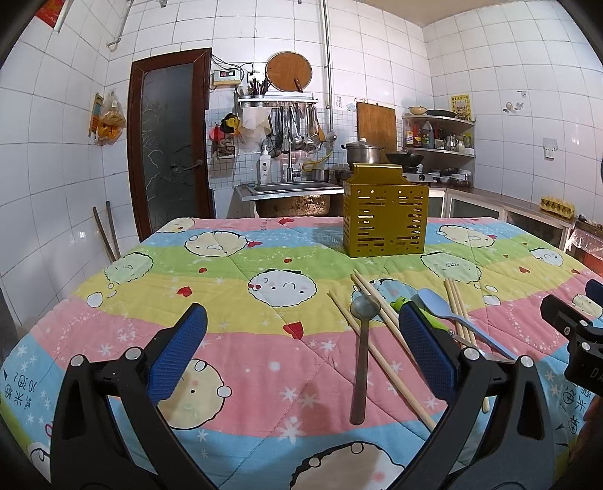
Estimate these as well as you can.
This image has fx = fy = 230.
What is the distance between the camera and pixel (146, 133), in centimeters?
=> 129.0 centimeters
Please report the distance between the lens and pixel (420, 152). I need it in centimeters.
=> 197.6 centimeters
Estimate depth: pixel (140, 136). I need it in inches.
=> 50.0 inches
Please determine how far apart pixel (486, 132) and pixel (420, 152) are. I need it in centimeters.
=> 75.1 centimeters
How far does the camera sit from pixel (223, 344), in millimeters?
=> 209 millimeters
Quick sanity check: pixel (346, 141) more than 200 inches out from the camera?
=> no
